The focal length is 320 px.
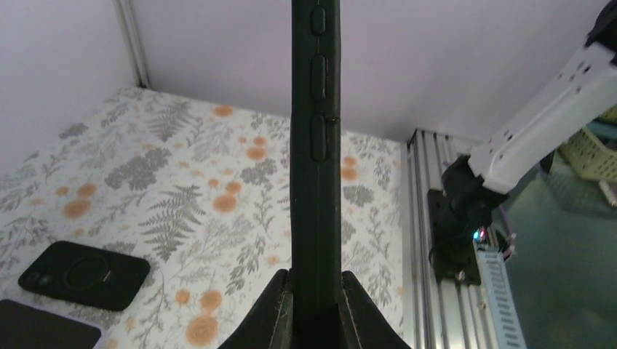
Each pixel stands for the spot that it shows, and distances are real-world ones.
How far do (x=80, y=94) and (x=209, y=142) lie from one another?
29.4cm

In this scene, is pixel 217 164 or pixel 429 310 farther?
pixel 217 164

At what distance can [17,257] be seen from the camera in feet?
1.461

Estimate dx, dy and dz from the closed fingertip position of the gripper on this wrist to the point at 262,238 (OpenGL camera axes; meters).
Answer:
(-0.080, -0.072, -0.420)

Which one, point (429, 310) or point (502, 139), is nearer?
point (502, 139)

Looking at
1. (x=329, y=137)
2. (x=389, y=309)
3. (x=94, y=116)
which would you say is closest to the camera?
(x=329, y=137)

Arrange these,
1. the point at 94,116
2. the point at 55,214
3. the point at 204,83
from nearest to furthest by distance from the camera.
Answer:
the point at 55,214, the point at 94,116, the point at 204,83

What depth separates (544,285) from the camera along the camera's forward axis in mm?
507

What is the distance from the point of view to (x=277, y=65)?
2.448 ft

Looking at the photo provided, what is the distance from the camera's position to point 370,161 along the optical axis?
0.690 metres

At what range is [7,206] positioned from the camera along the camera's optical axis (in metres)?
0.503

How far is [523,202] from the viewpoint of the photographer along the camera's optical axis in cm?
64.1

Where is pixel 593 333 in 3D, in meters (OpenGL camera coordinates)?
(0.415, -0.234, -0.458)

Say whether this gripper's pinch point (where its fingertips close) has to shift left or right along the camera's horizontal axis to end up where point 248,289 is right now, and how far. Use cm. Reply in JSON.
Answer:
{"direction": "left", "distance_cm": 9.0}

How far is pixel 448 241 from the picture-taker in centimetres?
52.6

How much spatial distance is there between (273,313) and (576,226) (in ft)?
2.509

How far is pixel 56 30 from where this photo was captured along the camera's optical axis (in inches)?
22.98

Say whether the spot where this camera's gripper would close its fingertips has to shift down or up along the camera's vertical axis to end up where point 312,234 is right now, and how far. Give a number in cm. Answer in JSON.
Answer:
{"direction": "up", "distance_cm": 2.0}

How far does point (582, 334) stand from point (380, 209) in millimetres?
342

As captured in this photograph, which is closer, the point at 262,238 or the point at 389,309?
the point at 389,309

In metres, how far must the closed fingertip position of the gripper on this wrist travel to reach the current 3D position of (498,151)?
0.423

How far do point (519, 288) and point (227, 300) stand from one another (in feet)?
1.491

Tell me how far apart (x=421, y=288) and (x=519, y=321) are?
5.68 inches

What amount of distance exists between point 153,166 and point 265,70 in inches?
13.52

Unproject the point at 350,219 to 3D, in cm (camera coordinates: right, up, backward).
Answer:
(7.3, -8.2, -56.7)

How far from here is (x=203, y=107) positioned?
0.762 meters

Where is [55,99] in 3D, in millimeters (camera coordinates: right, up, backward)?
(-499, 146, -612)
